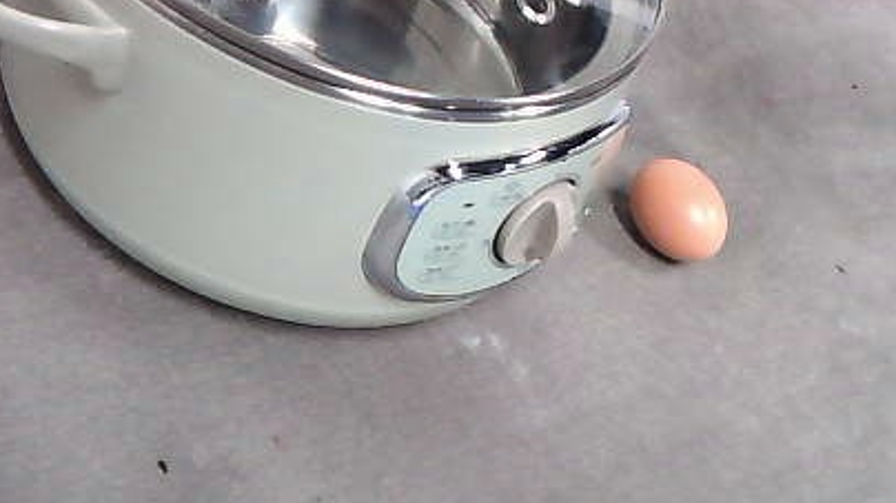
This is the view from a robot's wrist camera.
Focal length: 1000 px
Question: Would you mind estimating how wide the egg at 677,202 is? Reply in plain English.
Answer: The breadth of the egg at 677,202 is about 5.8 cm.

